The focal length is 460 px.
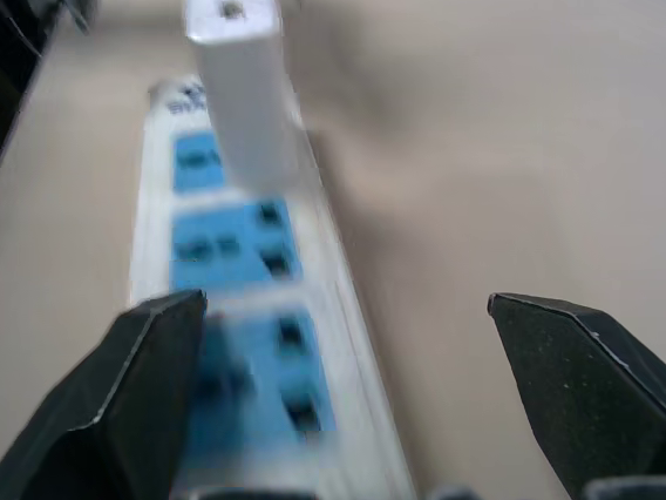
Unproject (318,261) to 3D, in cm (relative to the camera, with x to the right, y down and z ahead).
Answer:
(-0.4, 0.3, 11.5)

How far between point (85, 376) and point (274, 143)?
0.281 feet

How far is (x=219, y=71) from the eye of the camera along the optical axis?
0.115 metres

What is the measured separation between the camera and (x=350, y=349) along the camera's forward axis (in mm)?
96

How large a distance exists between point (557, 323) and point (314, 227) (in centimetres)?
6.2

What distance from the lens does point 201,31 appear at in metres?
0.111

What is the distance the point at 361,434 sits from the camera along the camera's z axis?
8.4cm

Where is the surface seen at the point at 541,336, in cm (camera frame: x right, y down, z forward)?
(3.8, 1.6, 8.5)

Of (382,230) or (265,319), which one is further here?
(382,230)

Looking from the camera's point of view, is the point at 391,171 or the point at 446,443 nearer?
the point at 446,443

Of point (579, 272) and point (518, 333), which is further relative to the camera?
point (579, 272)

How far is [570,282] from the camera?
0.143 m

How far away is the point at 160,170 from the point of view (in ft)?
0.436

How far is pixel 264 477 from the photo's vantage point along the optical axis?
0.265 ft

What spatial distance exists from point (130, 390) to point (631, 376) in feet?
0.226

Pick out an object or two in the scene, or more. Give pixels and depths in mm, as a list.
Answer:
- charger (243, 80): 118 mm
- strip (226, 243): 114 mm

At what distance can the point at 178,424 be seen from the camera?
0.080 metres

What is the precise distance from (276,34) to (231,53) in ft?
0.039
